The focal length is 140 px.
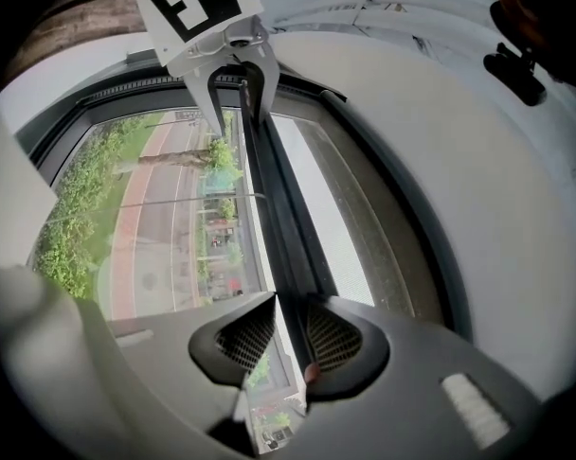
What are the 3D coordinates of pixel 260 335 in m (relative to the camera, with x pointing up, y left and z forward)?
(-0.070, 0.019, 0.083)

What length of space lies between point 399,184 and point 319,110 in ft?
1.070

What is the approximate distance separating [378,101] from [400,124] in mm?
113

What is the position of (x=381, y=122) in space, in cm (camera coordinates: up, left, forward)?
(31.3, -27.3, 30.7)

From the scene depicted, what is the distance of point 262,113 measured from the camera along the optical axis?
139 mm

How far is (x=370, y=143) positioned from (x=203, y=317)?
1.127 feet

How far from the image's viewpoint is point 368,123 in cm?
34.8

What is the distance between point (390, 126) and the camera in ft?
0.937

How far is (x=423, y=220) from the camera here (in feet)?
0.628

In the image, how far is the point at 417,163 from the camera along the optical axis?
0.829 ft

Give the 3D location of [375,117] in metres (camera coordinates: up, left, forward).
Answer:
(0.339, -0.265, 0.318)

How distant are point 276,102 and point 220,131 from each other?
273 mm

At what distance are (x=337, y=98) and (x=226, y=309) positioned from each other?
0.517 meters

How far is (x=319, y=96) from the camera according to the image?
32.4cm

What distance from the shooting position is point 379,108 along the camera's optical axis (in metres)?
0.294

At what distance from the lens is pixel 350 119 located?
25.8 cm

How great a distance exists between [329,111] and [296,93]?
107 mm

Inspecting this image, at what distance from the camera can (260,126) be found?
14.3 cm
